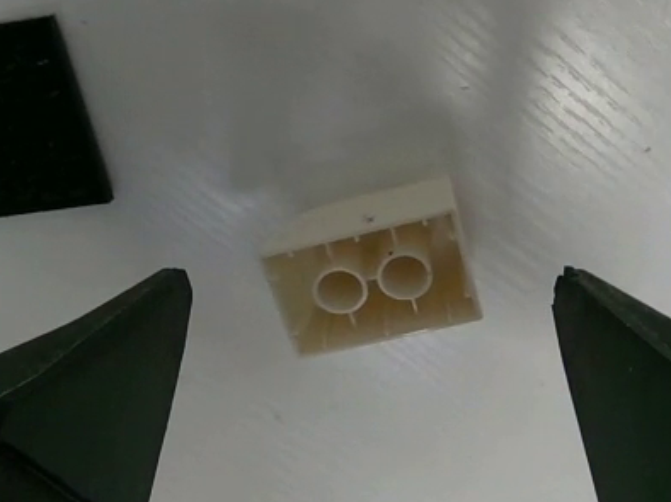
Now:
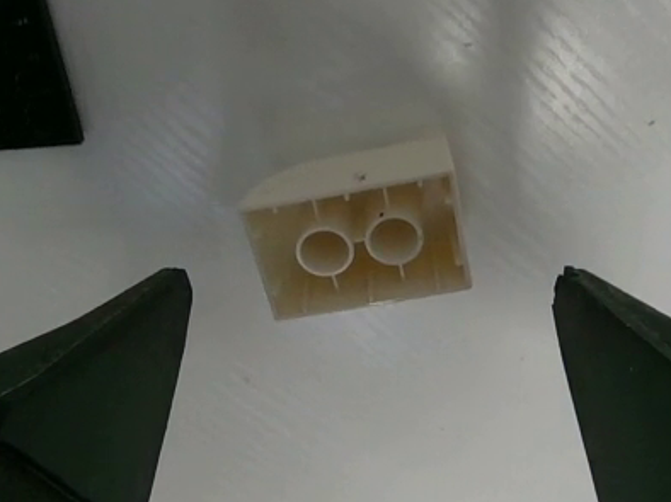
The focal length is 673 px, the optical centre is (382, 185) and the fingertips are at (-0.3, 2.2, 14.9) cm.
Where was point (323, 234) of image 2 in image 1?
[338, 274]
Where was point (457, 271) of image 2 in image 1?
[467, 303]
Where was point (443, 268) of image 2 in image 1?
[454, 300]
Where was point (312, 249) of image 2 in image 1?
[328, 289]
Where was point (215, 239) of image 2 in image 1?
[238, 284]
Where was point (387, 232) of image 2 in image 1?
[397, 269]
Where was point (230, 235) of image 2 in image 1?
[252, 280]
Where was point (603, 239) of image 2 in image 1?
[606, 260]
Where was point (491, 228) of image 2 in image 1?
[498, 258]
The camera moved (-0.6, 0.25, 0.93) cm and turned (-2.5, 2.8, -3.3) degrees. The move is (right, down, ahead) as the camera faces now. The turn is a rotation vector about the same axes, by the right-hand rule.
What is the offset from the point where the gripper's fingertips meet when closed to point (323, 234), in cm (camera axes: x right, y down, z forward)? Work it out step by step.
Same point in image 1: (338, 274)
Lens distortion: small
Without the rotation = (338, 274) rotated by (2.5, -2.8, 3.3) degrees = (301, 241)
Shift in x = 301 - 323 = -22 px
Pixels from centre = 301 - 382 = -81 px
Depth = (focal length * move right - pixels from centre * move ahead) / shift = (673 * (-0.6) - (-81) * 0.93) / (-22) = (-403.8 - (-75.33)) / (-22) = -328.47 / (-22) = 14.9 cm
Right of the camera = (x - centre x) * depth / focal length = (323 - 382) * 14.9 / 673 = -1.3 cm
Down from the camera = (y - centre y) * depth / focal length = (234 - 185) * 14.9 / 673 = 1.1 cm
Offset = (right, down, depth) - fingertips = (-1.3, 1.1, 14.9) - (-0.3, 2.2, 14.9) = (-1.0, -1.1, 0.0) cm
Between the fingers? maybe
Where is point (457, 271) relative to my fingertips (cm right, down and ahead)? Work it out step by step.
Same point in image 1: (467, 303)
Lens distortion: small
Without the rotation = (467, 303) rotated by (2.5, -2.8, 3.3) degrees = (427, 276)
Shift in x = 427 - 457 = -30 px
Pixels from centre = 427 - 382 = 45 px
Depth = (focal length * move right - pixels from centre * move ahead) / shift = (673 * (-0.6) - 45 * 0.93) / (-30) = (-403.8 - 41.85) / (-30) = -445.65 / (-30) = 14.9 cm
Right of the camera = (x - centre x) * depth / focal length = (457 - 382) * 14.9 / 673 = 1.7 cm
Down from the camera = (y - centre y) * depth / focal length = (271 - 185) * 14.9 / 673 = 1.9 cm
Offset = (right, down, depth) - fingertips = (1.7, 1.9, 14.9) - (-0.3, 2.2, 14.9) = (2.0, -0.3, 0.0) cm
Between the fingers? yes
